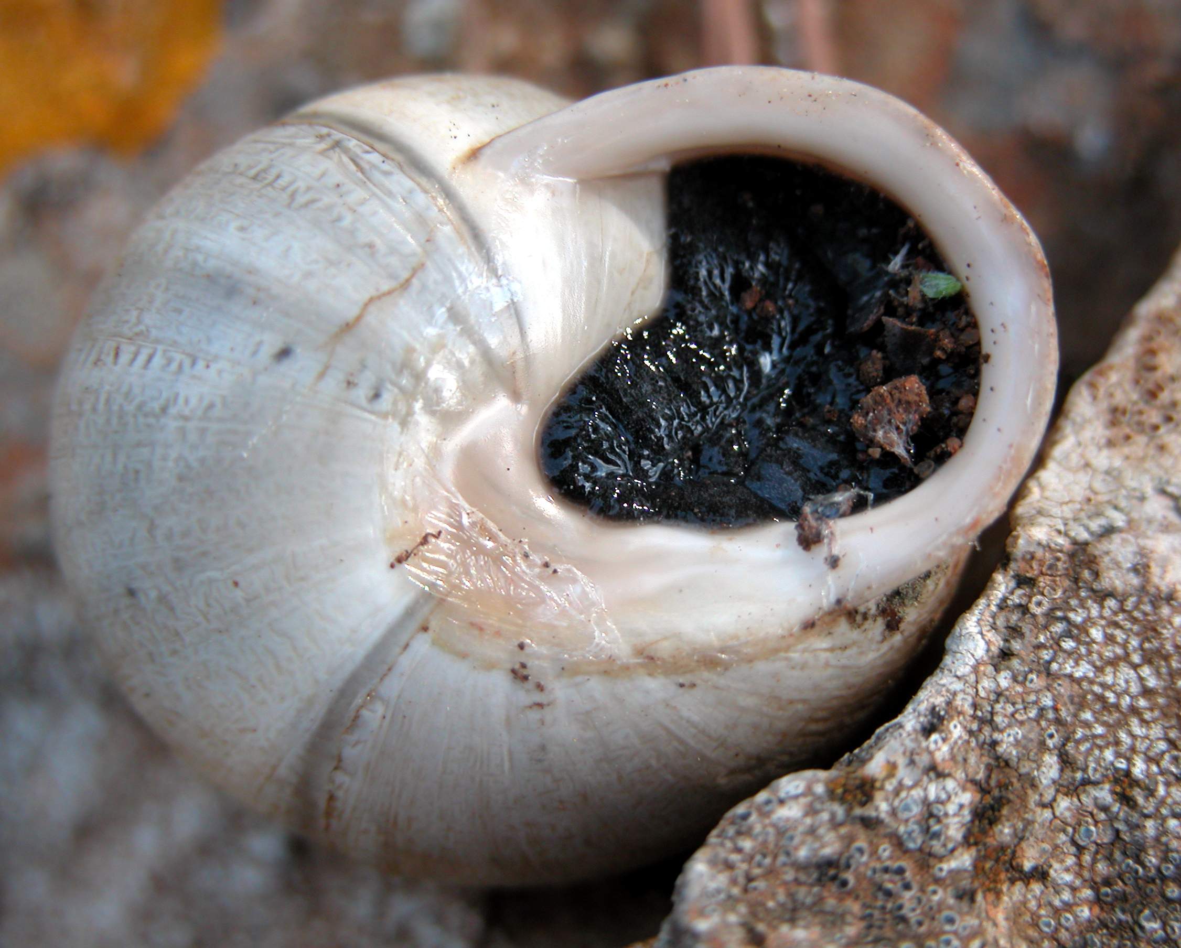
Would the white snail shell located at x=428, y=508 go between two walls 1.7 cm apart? nope
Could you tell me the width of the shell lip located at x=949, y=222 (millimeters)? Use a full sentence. In reality, the shell lip located at x=949, y=222 is 17 mm wide.
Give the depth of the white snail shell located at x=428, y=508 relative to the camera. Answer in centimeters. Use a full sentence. The camera sees the white snail shell located at x=428, y=508 at a depth of 4.0 cm.
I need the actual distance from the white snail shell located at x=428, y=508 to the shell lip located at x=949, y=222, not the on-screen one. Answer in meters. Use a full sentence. The segment joining the white snail shell located at x=428, y=508 and the shell lip located at x=949, y=222 has a length of 0.019 m.
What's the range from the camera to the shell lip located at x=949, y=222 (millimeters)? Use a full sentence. The shell lip located at x=949, y=222 is at a depth of 42 mm.
